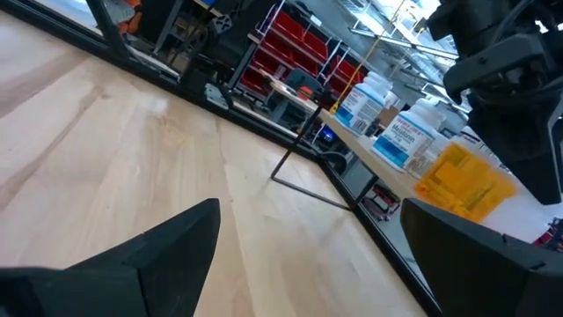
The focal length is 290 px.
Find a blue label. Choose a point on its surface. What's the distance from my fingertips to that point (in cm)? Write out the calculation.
Where the fingertips would meet: pixel (310, 208), depth: about 10.9 cm
Blue label: pixel (385, 148), depth: about 34.7 cm
Forward = object depth - fingertip depth = 34.7 - 10.9 = 23.8 cm
Right of the fingertips: about 11.5 cm
Down from the fingertips: about -3.3 cm
Total distance = sqrt(forward^2 + right^2 + down^2) = sqrt(23.8^2 + 11.5^2 + (-3.3)^2) = 26.6 cm
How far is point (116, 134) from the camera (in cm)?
33.5
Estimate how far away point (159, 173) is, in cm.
32.2
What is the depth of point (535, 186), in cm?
21.1
